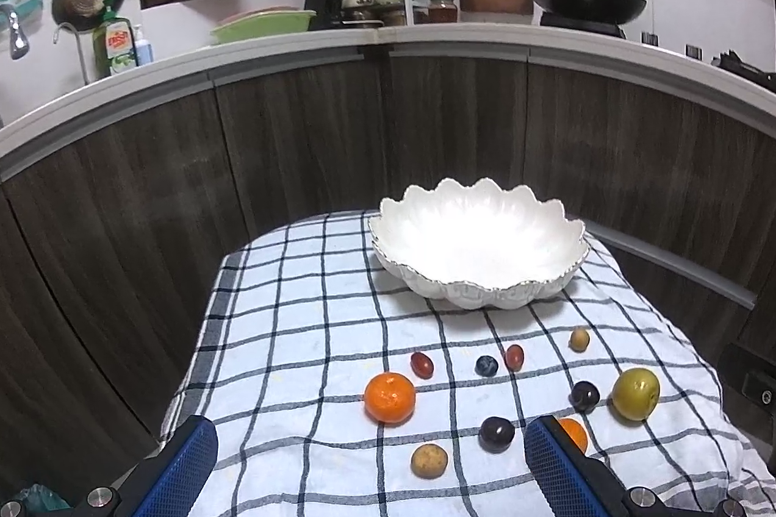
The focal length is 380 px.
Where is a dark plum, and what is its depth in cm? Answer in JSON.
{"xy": [496, 433], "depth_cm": 27.2}
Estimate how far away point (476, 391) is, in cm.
33.3
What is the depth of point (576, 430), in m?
0.247
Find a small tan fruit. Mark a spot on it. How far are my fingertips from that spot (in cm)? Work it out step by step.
Where the fingertips would meet: pixel (369, 408), depth ≈ 13.1 cm
Small tan fruit: pixel (429, 460), depth ≈ 26.2 cm
Forward = object depth - fingertip depth = 26.2 - 13.1 = 13.1 cm
Right of the fingertips ≈ 4.5 cm
Down from the fingertips ≈ 7.7 cm
Straight-line distance = sqrt(forward^2 + right^2 + down^2) = sqrt(13.1^2 + 4.5^2 + 7.7^2) = 15.8 cm
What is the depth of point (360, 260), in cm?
52.1
